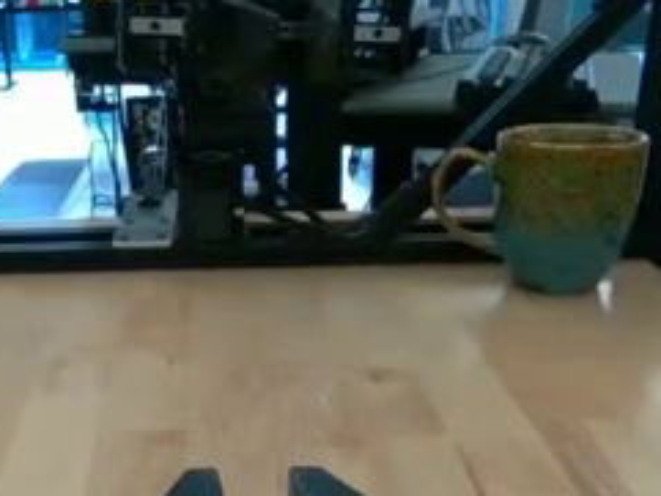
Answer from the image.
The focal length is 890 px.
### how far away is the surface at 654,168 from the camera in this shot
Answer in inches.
Approximately 30.0in

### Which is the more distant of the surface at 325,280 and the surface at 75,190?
The surface at 75,190

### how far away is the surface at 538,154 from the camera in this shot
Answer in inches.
Approximately 25.8in

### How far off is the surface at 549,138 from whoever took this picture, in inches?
Approximately 28.0in

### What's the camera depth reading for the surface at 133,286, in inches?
Approximately 27.1in

